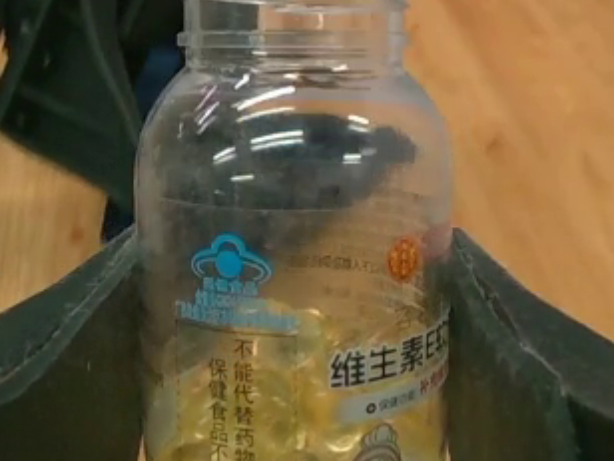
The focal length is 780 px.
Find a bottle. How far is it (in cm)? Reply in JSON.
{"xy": [292, 162], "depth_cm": 10.4}
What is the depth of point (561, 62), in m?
0.784
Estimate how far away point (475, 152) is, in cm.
66.6
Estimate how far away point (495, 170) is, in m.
0.651
